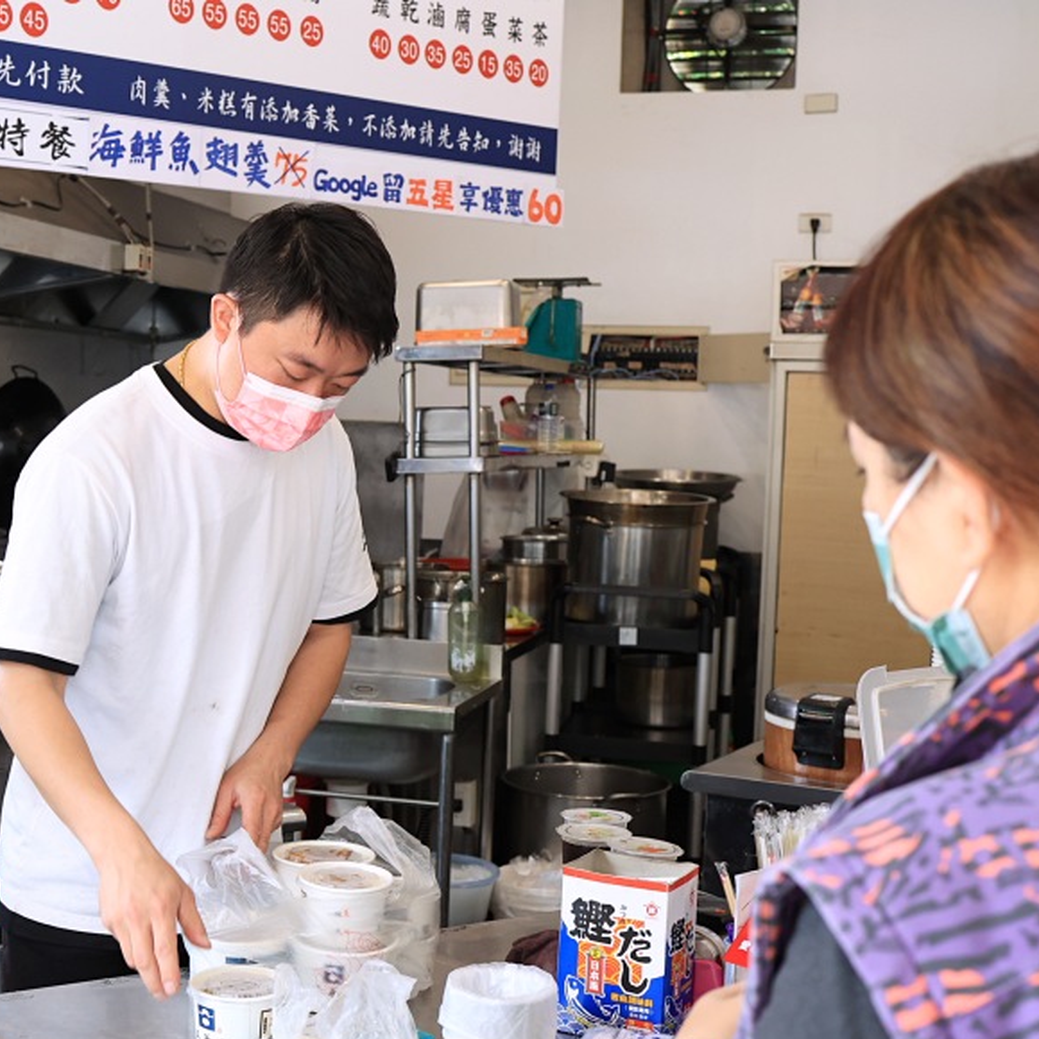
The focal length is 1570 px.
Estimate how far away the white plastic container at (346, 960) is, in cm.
173.3
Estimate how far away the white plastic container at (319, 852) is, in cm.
190.1
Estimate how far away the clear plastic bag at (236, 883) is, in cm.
183.0
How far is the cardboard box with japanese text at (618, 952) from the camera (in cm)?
170.0
